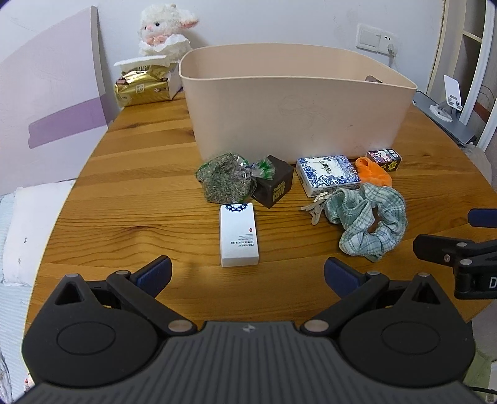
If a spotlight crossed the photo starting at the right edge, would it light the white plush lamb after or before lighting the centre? after
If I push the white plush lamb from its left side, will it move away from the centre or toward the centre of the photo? toward the centre
